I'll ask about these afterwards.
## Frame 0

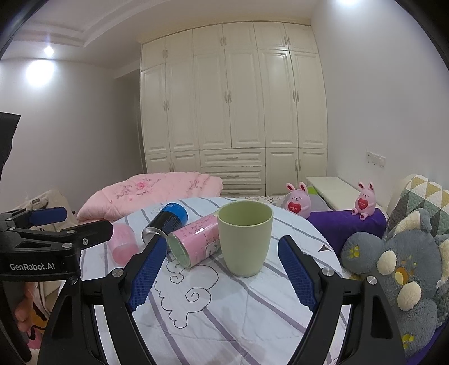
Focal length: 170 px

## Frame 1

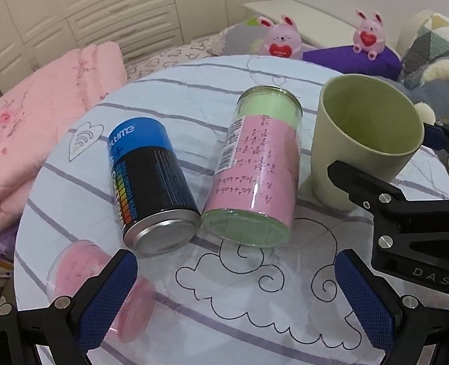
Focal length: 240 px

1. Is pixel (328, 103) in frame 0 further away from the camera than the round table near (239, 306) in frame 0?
Yes
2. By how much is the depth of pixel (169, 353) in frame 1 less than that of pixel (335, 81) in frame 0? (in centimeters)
108.5 cm
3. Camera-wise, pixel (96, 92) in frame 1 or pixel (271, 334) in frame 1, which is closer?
Pixel (271, 334) in frame 1
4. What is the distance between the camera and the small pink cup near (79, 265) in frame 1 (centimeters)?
14.0 cm
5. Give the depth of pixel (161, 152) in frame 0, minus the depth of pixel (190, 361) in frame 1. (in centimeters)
199.2 cm
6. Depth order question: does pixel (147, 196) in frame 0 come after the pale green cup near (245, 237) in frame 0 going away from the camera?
Yes
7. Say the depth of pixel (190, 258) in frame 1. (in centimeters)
19.1 cm
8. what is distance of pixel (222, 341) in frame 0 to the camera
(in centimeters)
13.8 cm
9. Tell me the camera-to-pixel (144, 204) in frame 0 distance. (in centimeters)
94.8 cm
